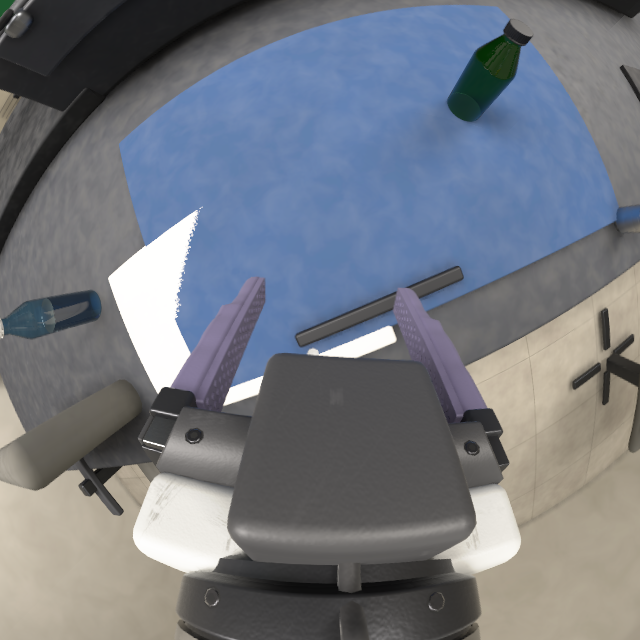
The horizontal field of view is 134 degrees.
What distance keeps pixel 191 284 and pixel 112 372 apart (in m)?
0.324

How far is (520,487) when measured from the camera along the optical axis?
1.249 meters

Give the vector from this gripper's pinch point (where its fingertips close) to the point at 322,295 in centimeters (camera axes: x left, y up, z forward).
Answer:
(0.3, 1.9, 22.0)

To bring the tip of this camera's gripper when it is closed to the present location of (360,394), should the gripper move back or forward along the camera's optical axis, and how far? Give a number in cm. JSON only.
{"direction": "back", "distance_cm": 12.5}

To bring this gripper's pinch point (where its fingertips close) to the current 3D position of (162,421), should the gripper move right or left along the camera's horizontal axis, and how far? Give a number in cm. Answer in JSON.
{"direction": "left", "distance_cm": 5.2}

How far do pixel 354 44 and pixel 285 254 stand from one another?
0.403 metres

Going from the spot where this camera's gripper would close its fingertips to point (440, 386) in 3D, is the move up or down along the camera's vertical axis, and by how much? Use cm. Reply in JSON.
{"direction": "down", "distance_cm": 4.1}

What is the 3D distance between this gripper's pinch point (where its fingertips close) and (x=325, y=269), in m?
0.220

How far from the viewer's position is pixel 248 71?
0.325 metres

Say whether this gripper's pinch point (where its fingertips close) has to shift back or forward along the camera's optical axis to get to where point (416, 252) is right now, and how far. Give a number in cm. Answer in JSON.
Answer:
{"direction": "forward", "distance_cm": 19.4}

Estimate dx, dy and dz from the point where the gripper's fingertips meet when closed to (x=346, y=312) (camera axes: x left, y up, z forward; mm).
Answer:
(-30, -6, 213)

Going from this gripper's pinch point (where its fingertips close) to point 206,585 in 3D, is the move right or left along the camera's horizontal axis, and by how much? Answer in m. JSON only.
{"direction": "left", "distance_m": 0.024}

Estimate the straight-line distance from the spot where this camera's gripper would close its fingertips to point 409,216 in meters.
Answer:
0.255

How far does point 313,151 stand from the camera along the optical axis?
349 mm

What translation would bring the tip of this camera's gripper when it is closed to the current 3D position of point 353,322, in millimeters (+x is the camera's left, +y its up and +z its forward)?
(-39, -19, 209)

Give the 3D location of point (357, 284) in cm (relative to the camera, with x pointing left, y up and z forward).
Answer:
(-5.3, 5.0, 38.0)

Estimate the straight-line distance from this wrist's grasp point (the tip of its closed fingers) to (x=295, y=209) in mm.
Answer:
249

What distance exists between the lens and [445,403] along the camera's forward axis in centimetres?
8.8

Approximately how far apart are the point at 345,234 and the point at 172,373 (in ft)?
1.252

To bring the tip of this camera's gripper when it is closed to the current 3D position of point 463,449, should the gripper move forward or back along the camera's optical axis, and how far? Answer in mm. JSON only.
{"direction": "back", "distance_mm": 112}
